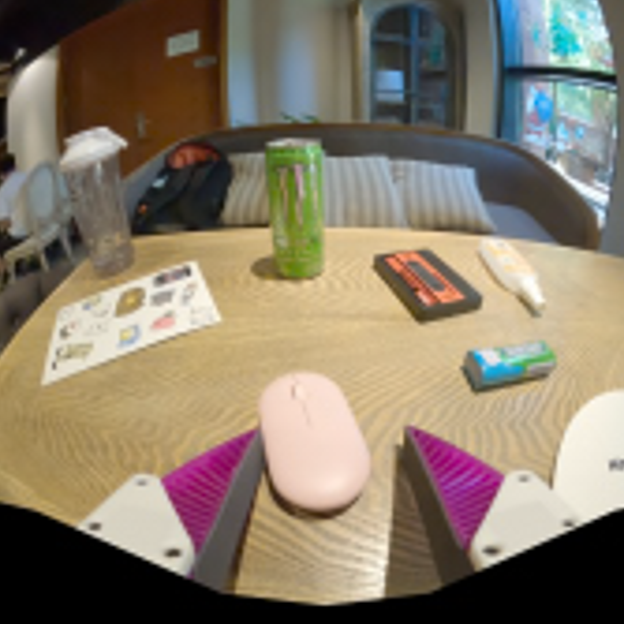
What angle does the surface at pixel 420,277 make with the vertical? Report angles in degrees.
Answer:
89 deg
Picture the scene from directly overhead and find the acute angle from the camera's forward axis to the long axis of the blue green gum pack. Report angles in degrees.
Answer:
90 deg
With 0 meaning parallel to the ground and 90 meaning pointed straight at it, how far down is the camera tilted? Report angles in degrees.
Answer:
36 deg
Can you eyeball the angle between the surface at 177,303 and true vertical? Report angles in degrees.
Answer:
90 deg
